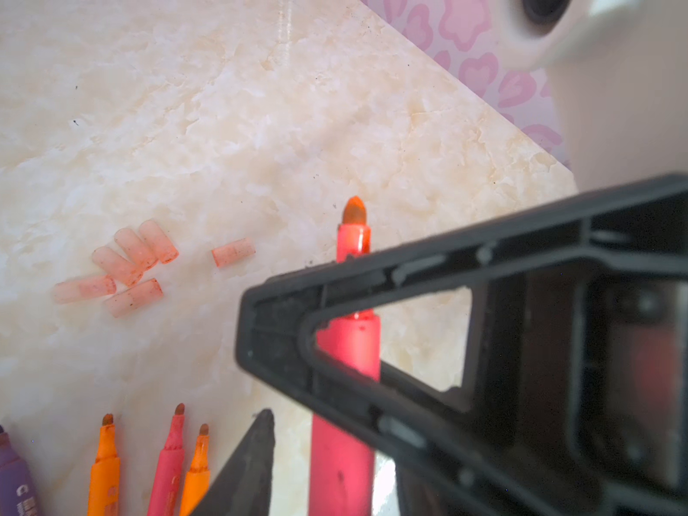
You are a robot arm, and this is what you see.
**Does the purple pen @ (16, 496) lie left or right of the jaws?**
Should be left.

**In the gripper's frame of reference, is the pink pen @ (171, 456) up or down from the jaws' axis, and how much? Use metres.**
It's 0.107 m down in the gripper's frame.

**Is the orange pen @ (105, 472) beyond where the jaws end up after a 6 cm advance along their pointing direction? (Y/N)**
N.

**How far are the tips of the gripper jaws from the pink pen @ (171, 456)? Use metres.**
About 0.159 m.

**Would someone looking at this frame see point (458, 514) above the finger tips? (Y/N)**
N.

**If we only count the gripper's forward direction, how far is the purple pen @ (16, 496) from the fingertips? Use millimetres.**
The purple pen @ (16, 496) is 34 mm ahead.

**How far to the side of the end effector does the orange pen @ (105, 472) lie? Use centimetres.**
14.1 cm left.

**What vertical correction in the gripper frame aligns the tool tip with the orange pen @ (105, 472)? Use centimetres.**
You'd move 10.6 cm down.

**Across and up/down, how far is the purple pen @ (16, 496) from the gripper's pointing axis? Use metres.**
Move 0.184 m left and 0.104 m down.

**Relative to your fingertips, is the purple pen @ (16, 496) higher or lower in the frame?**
The purple pen @ (16, 496) is lower in the frame.

